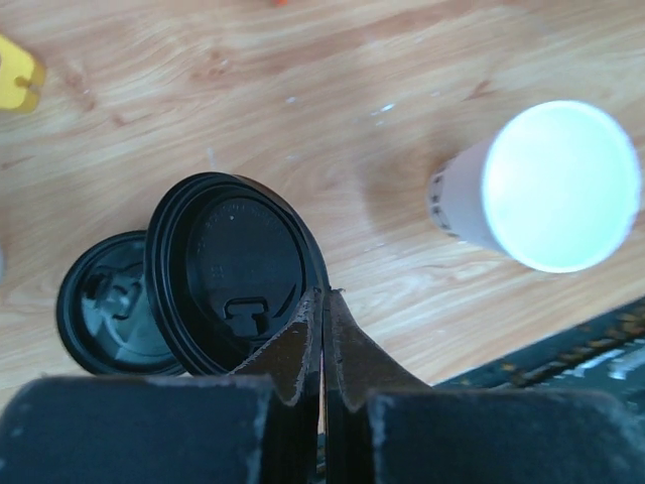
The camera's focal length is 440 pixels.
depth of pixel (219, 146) roughly 30.1 centimetres
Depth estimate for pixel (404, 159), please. roughly 32.2 centimetres
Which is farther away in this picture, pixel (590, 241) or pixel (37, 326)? pixel (37, 326)
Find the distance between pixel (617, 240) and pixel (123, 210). roughly 29.8 centimetres
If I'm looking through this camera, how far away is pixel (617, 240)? roughly 22.5 centimetres
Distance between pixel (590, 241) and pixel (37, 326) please roughly 34.1 centimetres
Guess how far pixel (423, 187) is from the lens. roughly 32.5 centimetres
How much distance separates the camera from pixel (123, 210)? roughly 29.3 centimetres
